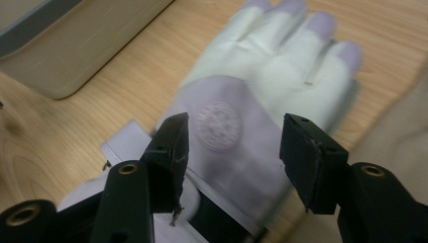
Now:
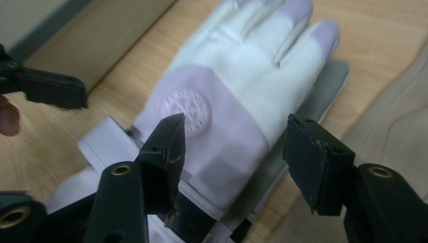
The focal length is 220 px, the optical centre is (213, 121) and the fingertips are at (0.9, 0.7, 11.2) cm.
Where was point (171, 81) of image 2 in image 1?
[202, 90]
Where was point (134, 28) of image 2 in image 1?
[139, 18]
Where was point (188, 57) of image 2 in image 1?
[217, 64]
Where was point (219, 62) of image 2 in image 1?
[251, 75]
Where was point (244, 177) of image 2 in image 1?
[274, 190]
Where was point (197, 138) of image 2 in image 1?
[231, 151]
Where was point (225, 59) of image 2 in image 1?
[256, 72]
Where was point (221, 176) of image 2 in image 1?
[253, 189]
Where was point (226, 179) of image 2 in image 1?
[257, 192]
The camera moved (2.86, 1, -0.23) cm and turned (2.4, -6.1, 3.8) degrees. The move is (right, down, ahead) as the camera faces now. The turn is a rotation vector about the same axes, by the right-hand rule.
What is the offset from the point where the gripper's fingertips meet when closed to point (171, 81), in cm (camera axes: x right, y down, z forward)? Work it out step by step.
Same point in image 1: (202, 90)
Lens distortion: small
Corrected for the turn = (202, 90) rotated by (-2.4, 6.1, -3.8) degrees = (224, 99)
Shift in x = 224 − 171 = 53 px
Pixels from centre = 224 − 213 = 11 px
Depth = (focal length × move right − pixels from centre × move ahead) ÷ shift = (220 × 2.86 − 11 × (-0.23)) ÷ 53 = (629.2 − (-2.53)) ÷ 53 = 631.73 ÷ 53 = 11.9 cm
Right of the camera = (x − centre x) × depth ÷ focal length = (171 − 213) × 11.9 ÷ 220 = -2.3 cm
Down from the camera = (y − centre y) × depth ÷ focal length = (81 − 121) × 11.9 ÷ 220 = -2.2 cm
From the fingertips = (right, down, depth) − fingertips = (-2.3, -2.2, 11.9) − (0.9, 0.7, 11.2) = (-3.2, -2.9, 0.7) cm
Is that point where the fingertips would close? no
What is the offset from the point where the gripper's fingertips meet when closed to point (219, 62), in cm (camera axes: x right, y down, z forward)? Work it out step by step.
Same point in image 1: (251, 75)
Lens distortion: small
Corrected for the turn = (251, 75) rotated by (-2.4, 6.1, -3.8) degrees = (272, 80)
Shift in x = 272 − 219 = 53 px
Pixels from centre = 272 − 213 = 59 px
Depth = (focal length × move right − pixels from centre × move ahead) ÷ shift = (220 × 2.86 − 59 × (-0.23)) ÷ 53 = (629.2 − (-13.57)) ÷ 53 = 642.77 ÷ 53 = 12.1 cm
Right of the camera = (x − centre x) × depth ÷ focal length = (219 − 213) × 12.1 ÷ 220 = 0.3 cm
Down from the camera = (y − centre y) × depth ÷ focal length = (62 − 121) × 12.1 ÷ 220 = -3.2 cm
From the fingertips = (right, down, depth) − fingertips = (0.3, -3.2, 12.1) − (0.9, 0.7, 11.2) = (-0.6, -3.9, 0.9) cm
Is that point where the fingertips would close? no
